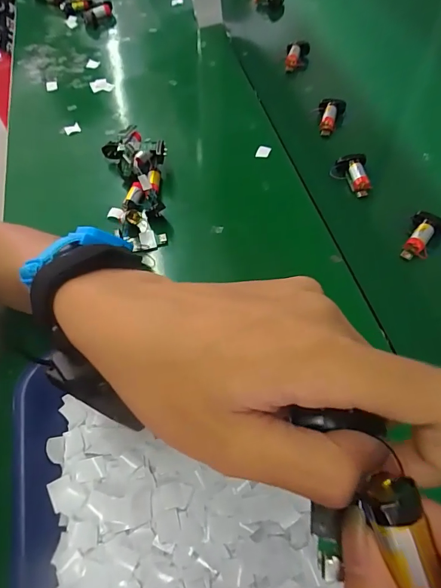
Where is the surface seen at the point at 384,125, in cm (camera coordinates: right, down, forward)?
(38.8, -39.9, 88.7)

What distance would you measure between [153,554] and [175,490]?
0.040 m

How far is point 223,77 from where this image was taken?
54.8 centimetres

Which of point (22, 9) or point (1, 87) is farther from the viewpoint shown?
point (1, 87)

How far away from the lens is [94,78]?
56.6cm

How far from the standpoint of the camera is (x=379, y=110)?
2.889 feet

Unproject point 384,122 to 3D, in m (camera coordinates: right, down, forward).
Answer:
(0.387, -0.404, 0.885)

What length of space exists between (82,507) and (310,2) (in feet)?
4.442

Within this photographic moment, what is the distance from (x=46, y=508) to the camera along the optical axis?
0.847 feet

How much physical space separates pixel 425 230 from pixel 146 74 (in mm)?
472

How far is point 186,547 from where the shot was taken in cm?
24.8

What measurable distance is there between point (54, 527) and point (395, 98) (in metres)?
0.982

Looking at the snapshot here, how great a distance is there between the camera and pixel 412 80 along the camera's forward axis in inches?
31.60

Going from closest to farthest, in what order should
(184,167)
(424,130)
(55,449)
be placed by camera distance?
(55,449) < (184,167) < (424,130)

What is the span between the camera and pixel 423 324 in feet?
2.599

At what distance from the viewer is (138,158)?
1.454 ft

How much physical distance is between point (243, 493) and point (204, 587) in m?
0.058

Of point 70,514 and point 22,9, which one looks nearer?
point 70,514

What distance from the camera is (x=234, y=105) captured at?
511 mm

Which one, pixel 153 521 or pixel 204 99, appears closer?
pixel 153 521

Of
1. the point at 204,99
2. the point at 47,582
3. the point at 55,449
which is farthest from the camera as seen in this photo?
the point at 204,99

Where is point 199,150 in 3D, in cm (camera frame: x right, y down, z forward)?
(-2.7, -18.7, 49.0)

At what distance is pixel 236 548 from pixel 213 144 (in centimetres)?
43.7
